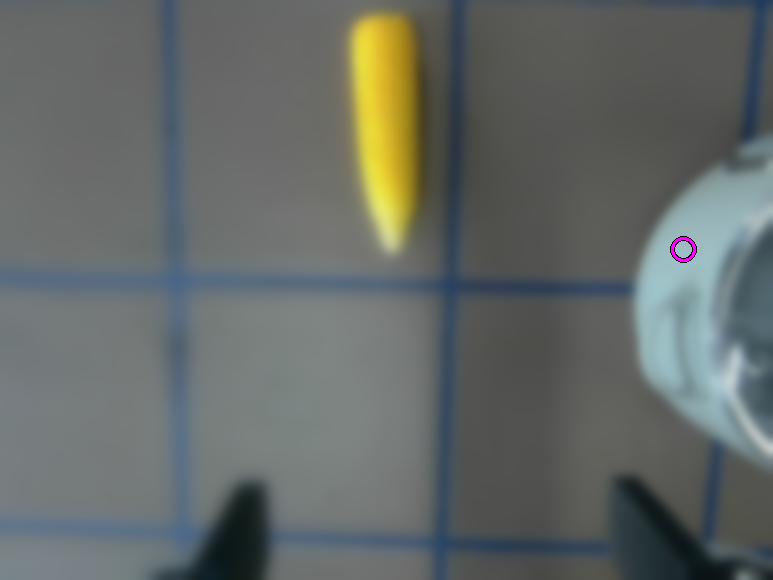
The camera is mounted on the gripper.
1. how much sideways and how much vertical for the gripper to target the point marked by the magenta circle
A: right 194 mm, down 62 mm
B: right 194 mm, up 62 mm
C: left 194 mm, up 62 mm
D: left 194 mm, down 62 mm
B
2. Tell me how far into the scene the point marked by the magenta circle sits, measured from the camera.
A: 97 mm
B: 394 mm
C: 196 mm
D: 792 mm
B
